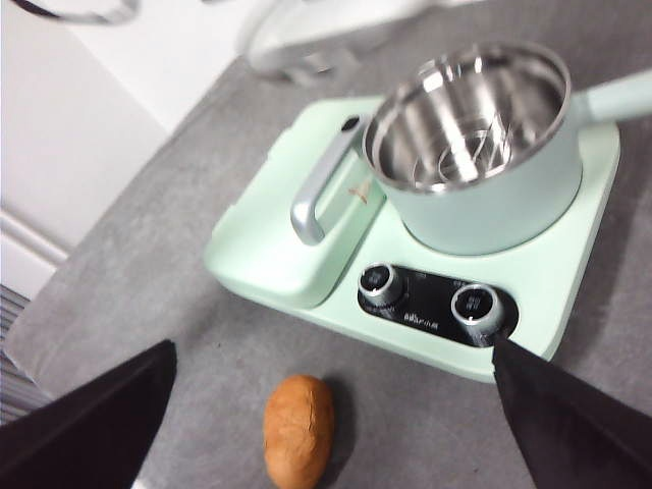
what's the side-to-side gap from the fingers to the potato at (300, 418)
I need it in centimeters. Left 2.8 centimeters
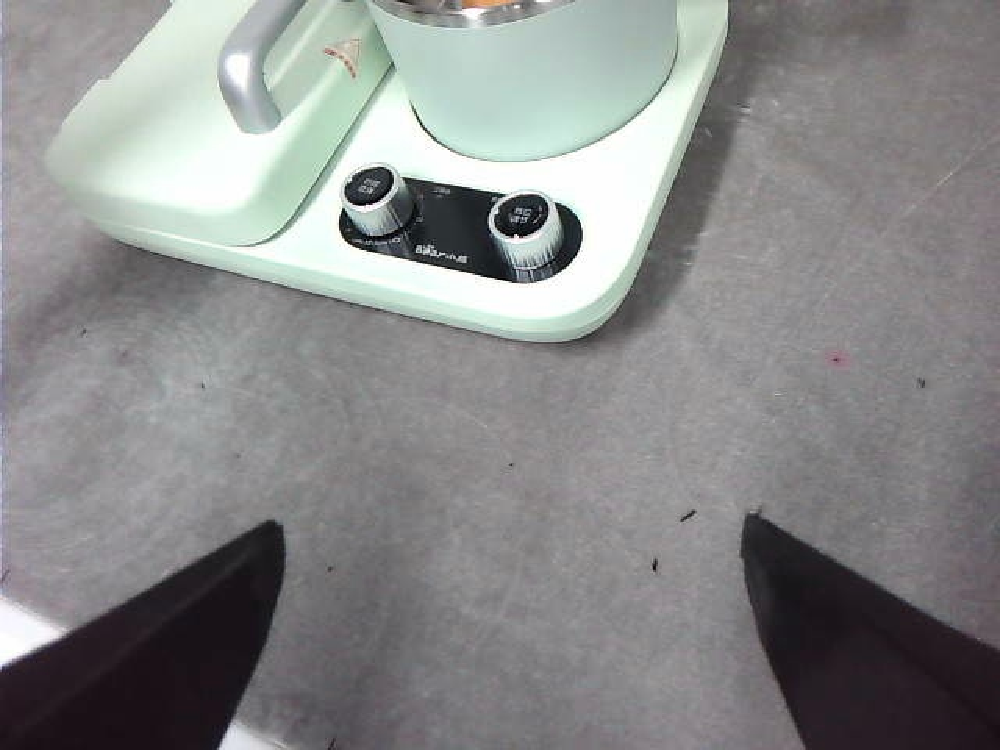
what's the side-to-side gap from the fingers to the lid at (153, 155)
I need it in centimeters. Left 19.8 centimeters
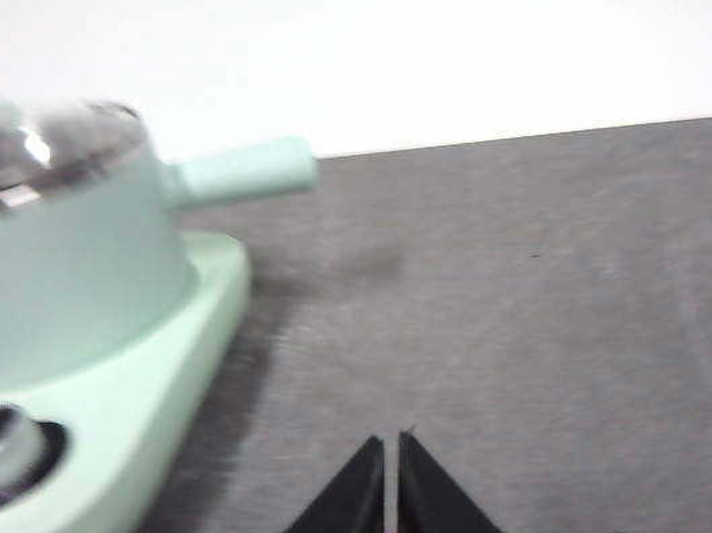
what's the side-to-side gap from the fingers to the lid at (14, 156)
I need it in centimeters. Left 17.3 centimeters
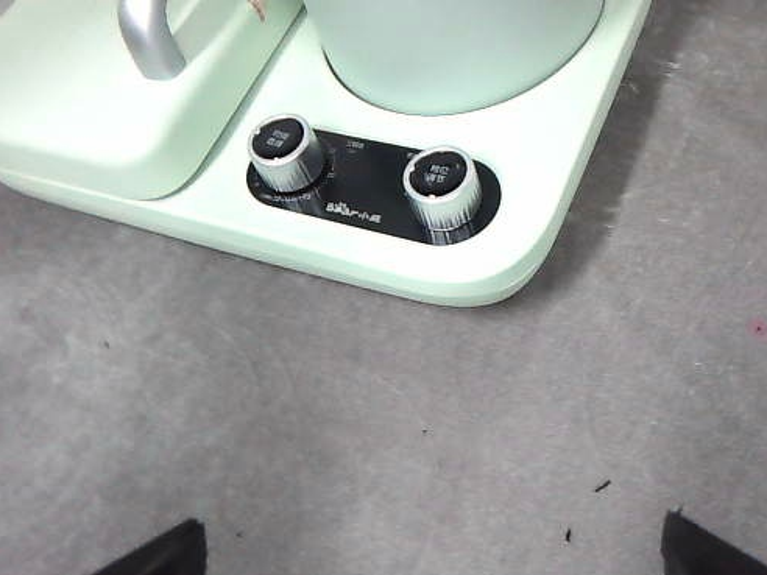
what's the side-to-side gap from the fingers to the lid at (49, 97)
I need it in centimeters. Left 20.2 centimeters
